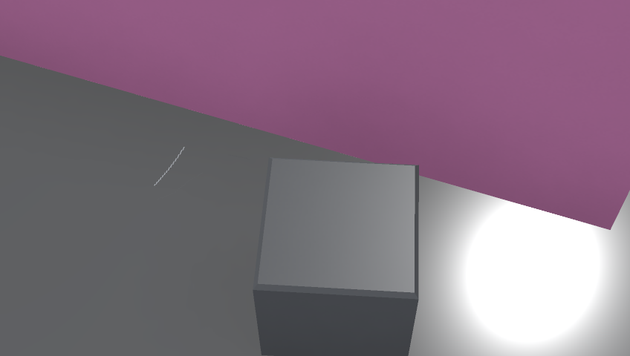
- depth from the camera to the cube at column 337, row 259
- 21.1 cm
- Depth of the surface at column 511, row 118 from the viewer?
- 23.7 cm
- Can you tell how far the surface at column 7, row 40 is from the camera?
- 29.2 cm
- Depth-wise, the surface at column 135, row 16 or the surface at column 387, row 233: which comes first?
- The surface at column 387, row 233
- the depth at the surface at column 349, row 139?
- 26.9 cm
